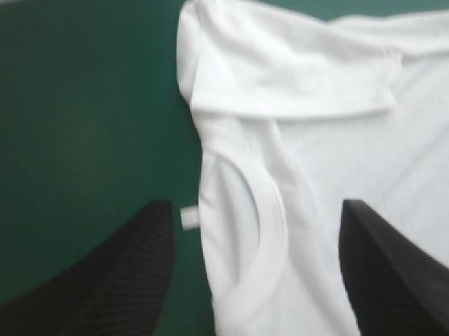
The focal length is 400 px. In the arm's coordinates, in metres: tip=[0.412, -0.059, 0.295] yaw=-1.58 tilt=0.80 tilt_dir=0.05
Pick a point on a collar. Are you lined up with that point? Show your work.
Collar: at (262, 248)
Spot straight below the gripper: (276, 277)
Error right in the picture ≈ -0.010 m
Error up in the picture ≈ 0.022 m
Picture right, in the arm's axes = (cos(yaw), sin(yaw)) = (cos(-1.58), sin(-1.58)) = (-0.009, -1.000)
Picture up, in the arm's axes = (-sin(yaw), cos(yaw)) = (1.000, -0.009)
Move = error right * picture right + error up * picture up = -0.010 * (-0.009, -1.000) + 0.022 * (1.000, -0.009) = (0.022, 0.010) m
New position = tip + move = (0.412, -0.059) + (0.022, 0.010) = (0.434, -0.049) m
Length of the move = sqrt(0.022^2 + 0.010^2) = 0.024 m
Lined up (within 0.02 m)? 0.024 >= 0.02, so no
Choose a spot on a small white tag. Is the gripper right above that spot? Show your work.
Small white tag: at (189, 217)
Spot straight below the gripper: (276, 277)
Error right in the picture ≈ -0.071 m
Error up in the picture ≈ 0.048 m
Picture right, in the arm's axes = (cos(yaw), sin(yaw)) = (cos(-1.58), sin(-1.58)) = (-0.009, -1.000)
Picture up, in the arm's axes = (-sin(yaw), cos(yaw)) = (1.000, -0.009)
Move = error right * picture right + error up * picture up = -0.071 * (-0.009, -1.000) + 0.048 * (1.000, -0.009) = (0.049, 0.071) m
New position = tip + move = (0.412, -0.059) + (0.049, 0.071) = (0.461, 0.012) m
Length of the move = sqrt(0.049^2 + 0.071^2) = 0.086 m
Lined up (within 0.02 m)? 0.086 >= 0.02, so no
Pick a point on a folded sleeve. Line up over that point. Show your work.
Folded sleeve: at (282, 62)
Spot straight below the gripper: (276, 277)
Error right in the picture ≈ 0.014 m
Error up in the picture ≈ 0.187 m
Picture right, in the arm's axes = (cos(yaw), sin(yaw)) = (cos(-1.58), sin(-1.58)) = (-0.009, -1.000)
Picture up, in the arm's axes = (-sin(yaw), cos(yaw)) = (1.000, -0.009)
Move = error right * picture right + error up * picture up = 0.014 * (-0.009, -1.000) + 0.187 * (1.000, -0.009) = (0.187, -0.016) m
New position = tip + move = (0.412, -0.059) + (0.187, -0.016) = (0.599, -0.075) m
Length of the move = sqrt(0.187^2 + (-0.016)^2) = 0.188 m
Lined up to begin with (within 0.02 m)? 0.188 >= 0.02, so no
